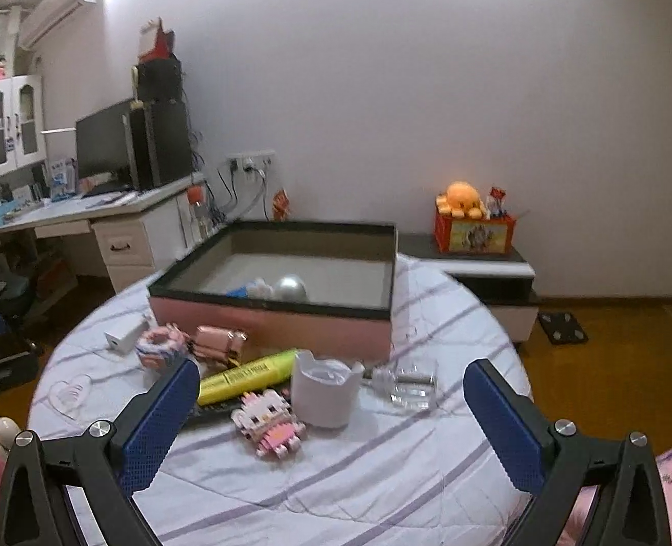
The distance of the silver ball at (290, 288) from the white cup at (322, 395) is about 0.146 meters.
Between the silver ball at (290, 288) and the white cup at (322, 395), the one more in the foreground is the white cup.
Straight-line distance, the point at (468, 94) to the point at (551, 243): 0.863 meters.
Going straight from the point at (449, 145) to the point at (550, 205) covers 0.616 meters.
